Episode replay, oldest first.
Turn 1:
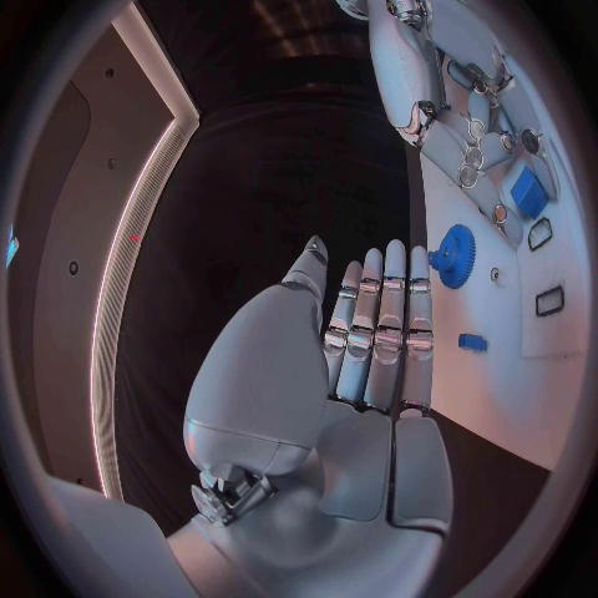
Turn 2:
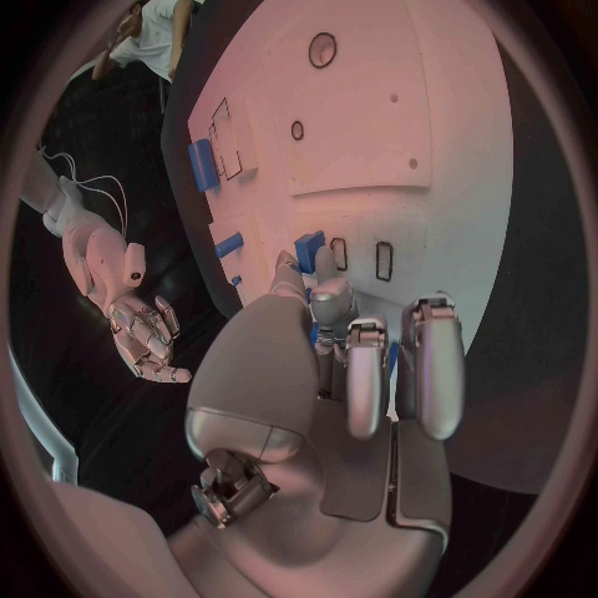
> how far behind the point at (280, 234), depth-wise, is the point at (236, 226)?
4.0 cm
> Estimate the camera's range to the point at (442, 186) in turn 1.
19.3 cm
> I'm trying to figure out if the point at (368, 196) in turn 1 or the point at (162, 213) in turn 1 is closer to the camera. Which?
The point at (368, 196) in turn 1
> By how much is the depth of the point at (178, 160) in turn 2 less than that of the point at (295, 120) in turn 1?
52.7 cm
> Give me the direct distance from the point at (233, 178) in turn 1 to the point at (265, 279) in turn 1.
54.0 cm
